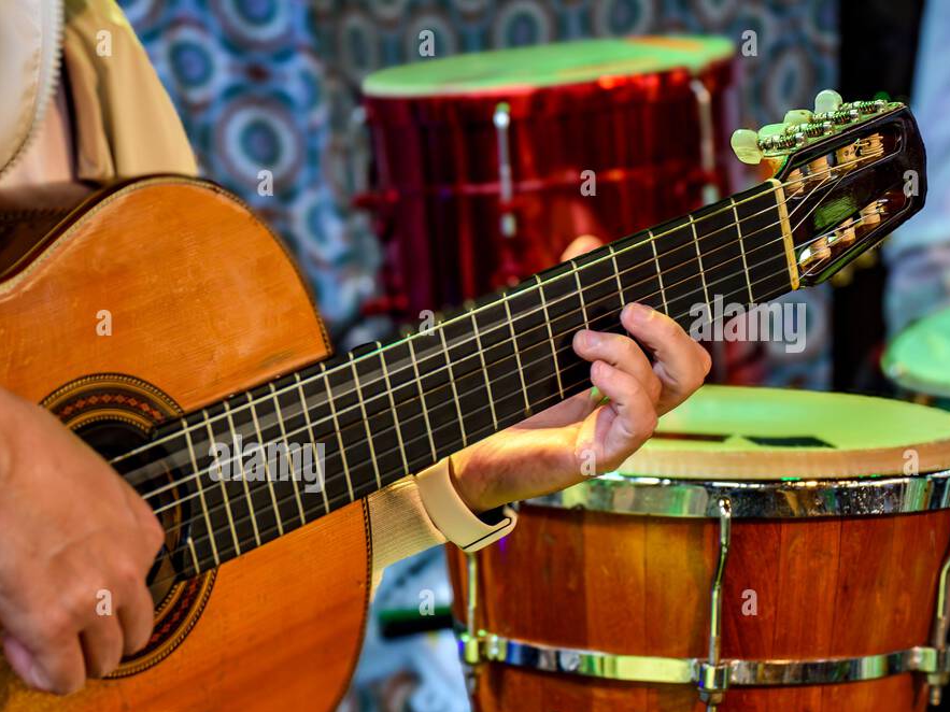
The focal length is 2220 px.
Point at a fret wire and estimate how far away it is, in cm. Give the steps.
Pixel: (201, 501)
Edge pixels: (186, 418), (214, 566)
Span in pixels = sqrt((214 - 186)^2 + (566 - 418)^2) = 151 px
Actual span ≈ 7.8 cm
Depth = focal length * actual span / span in pixels = 2220 * 7.8 / 151 = 114.7 cm
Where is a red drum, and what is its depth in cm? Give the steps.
Pixel: (538, 157)
Edge pixels: (377, 215), (732, 87)
Span in pixels = sqrt((732 - 377)^2 + (215 - 87)^2) = 377 px
Actual span ≈ 34.7 cm
Depth = focal length * actual span / span in pixels = 2220 * 34.7 / 377 = 204.3 cm
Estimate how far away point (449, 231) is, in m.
2.092
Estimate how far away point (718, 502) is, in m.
1.370
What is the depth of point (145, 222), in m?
1.187
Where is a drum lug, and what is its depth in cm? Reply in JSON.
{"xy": [713, 665], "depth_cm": 139.8}
